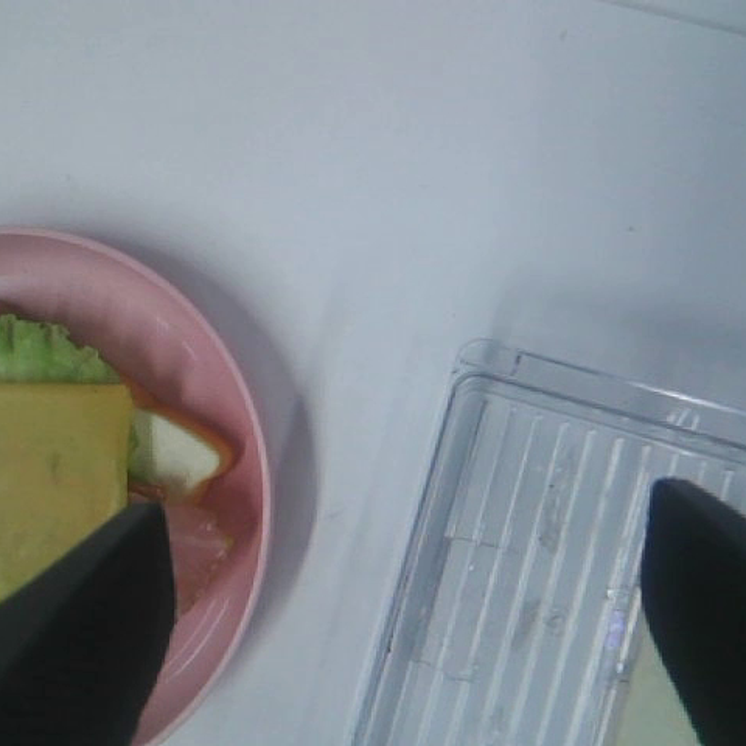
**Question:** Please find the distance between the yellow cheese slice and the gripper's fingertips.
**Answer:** 22.1 cm

